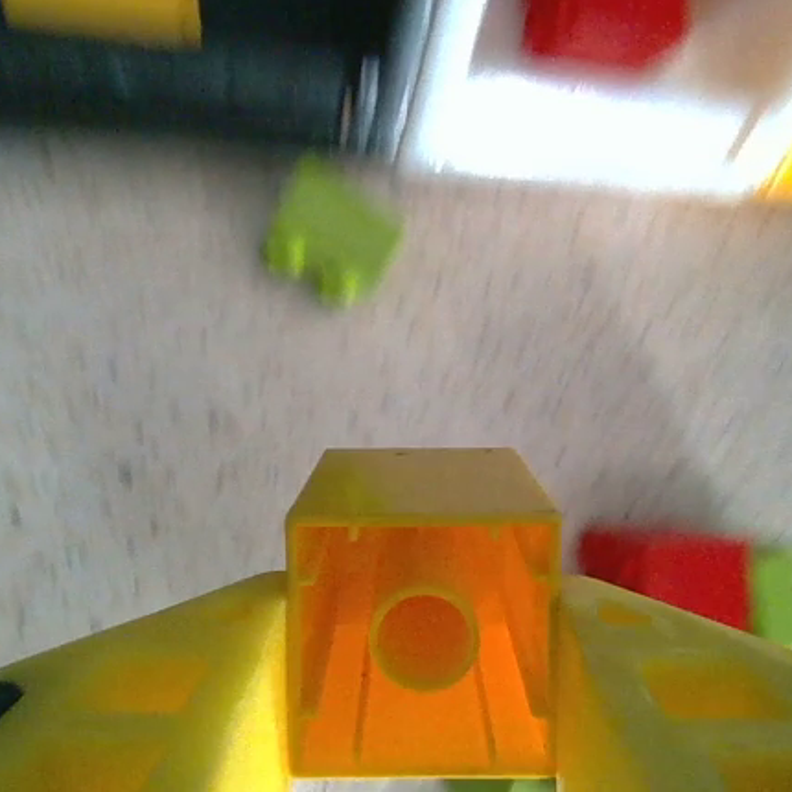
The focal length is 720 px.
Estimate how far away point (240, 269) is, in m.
0.20
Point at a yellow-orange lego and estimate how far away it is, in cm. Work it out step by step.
Pixel: (419, 616)
Edges: (290, 613), (549, 613)
Apparent size = 549 - 290 = 259 px
Actual size ≈ 3.0 cm
Depth = focal length · actual size / apparent size = 720 · 3.0 / 259 = 8.3 cm
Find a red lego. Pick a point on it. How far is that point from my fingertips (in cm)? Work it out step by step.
Where the fingertips would meet: pixel (424, 612), depth ≈ 9.3 cm
Red lego: pixel (667, 573), depth ≈ 20.7 cm
Ahead = object depth - fingertip depth = 20.7 - 9.3 = 11.4 cm
Right of the fingertips ≈ 7.2 cm
Down from the fingertips ≈ 3.1 cm
Distance = √(ahead² + right² + down²) = √(11.4² + 7.2² + 3.1²) = 13.8 cm
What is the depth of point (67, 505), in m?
0.19
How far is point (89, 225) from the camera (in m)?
0.19
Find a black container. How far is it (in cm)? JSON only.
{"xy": [104, 74], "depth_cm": 15.8}
